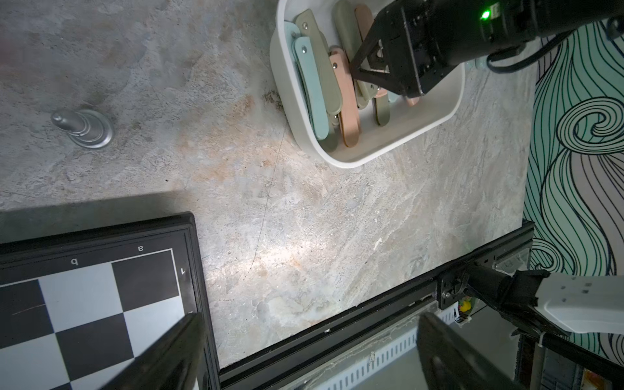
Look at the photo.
left-right and up-down from the tool axis to the small silver chess pawn = 0.156 meters left, 0.061 meters up
the small silver chess pawn z distance from camera = 0.155 meters
